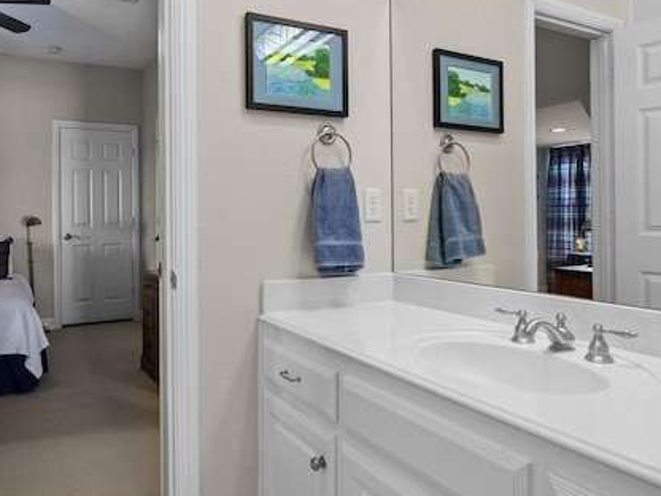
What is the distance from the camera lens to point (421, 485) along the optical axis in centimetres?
108

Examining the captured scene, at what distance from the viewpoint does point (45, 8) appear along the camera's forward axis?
151 inches

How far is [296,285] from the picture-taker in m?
1.86

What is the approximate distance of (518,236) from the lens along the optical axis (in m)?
1.68

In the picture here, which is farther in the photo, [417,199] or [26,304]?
[26,304]

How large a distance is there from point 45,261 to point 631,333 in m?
5.30

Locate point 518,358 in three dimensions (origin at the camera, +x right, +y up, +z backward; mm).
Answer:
(466, -272, -1386)

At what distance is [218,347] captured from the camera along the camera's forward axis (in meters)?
1.76

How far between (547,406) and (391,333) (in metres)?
0.61

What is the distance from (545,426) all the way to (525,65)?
3.88ft

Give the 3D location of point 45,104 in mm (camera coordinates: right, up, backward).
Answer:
(-2823, 1423, -5167)

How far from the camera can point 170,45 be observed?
5.42 ft

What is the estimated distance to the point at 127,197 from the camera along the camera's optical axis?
5.74 m

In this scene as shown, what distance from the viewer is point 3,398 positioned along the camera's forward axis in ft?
10.9

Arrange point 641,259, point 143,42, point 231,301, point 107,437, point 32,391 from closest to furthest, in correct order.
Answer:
1. point 641,259
2. point 231,301
3. point 107,437
4. point 32,391
5. point 143,42

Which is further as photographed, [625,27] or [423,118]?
[423,118]

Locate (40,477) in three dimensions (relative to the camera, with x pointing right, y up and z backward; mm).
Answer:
(-1257, -990, -2353)

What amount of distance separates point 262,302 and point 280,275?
111 millimetres

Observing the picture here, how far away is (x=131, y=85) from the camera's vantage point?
18.6 feet

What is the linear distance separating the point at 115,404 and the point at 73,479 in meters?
0.94

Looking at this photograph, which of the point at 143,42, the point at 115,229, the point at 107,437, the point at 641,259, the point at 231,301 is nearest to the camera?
the point at 641,259

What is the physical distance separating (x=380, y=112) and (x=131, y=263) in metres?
4.48

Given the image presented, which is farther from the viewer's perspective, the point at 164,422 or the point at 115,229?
the point at 115,229
